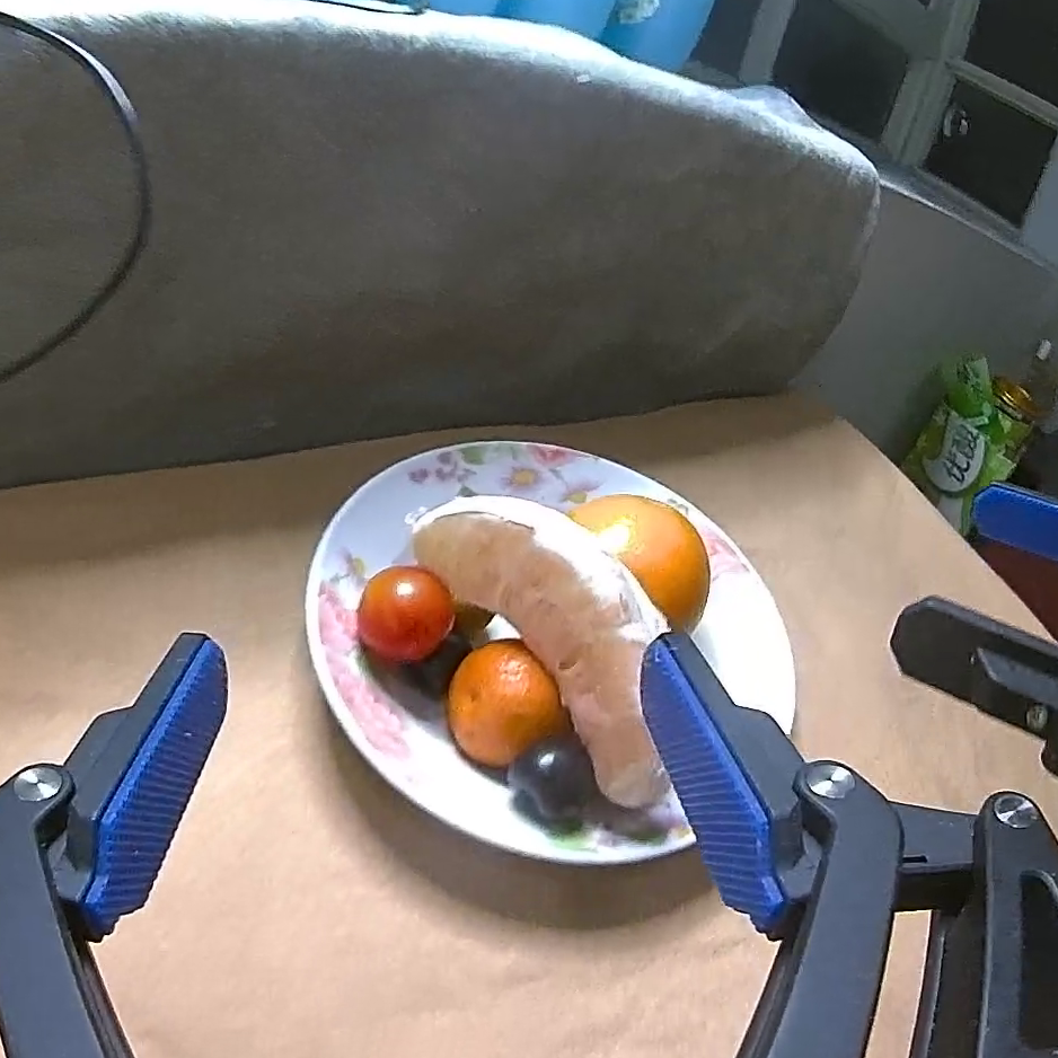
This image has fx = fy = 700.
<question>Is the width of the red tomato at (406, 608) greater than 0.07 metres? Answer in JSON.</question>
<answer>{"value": false}</answer>
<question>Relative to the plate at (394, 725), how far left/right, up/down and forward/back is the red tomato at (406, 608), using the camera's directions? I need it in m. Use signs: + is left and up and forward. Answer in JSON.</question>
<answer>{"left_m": -0.004, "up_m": 0.034, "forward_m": 0.010}</answer>
